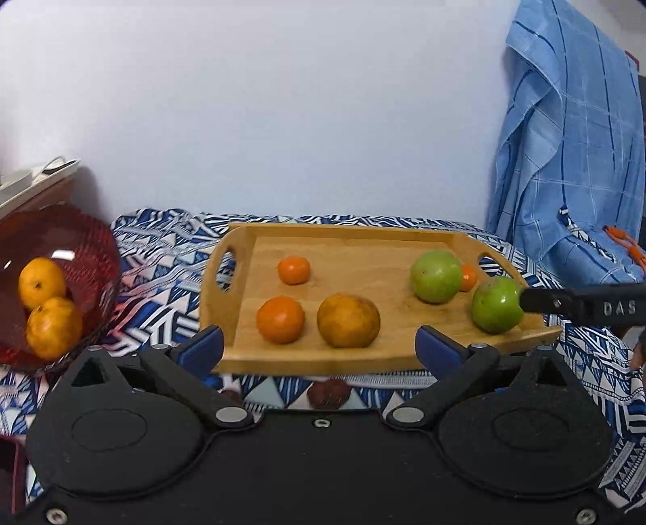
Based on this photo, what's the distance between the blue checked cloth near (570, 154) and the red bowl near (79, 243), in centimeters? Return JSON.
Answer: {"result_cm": 95.9}
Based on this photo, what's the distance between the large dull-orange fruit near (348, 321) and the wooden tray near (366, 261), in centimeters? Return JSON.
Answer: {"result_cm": 17.1}
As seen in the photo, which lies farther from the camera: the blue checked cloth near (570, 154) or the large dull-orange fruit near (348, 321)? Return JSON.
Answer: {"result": "blue checked cloth"}
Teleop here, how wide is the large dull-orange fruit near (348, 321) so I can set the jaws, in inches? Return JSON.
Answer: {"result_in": 1.9}
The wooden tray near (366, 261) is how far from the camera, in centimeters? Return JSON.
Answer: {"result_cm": 38.2}
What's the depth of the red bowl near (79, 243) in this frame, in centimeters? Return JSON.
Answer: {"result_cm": 27.0}
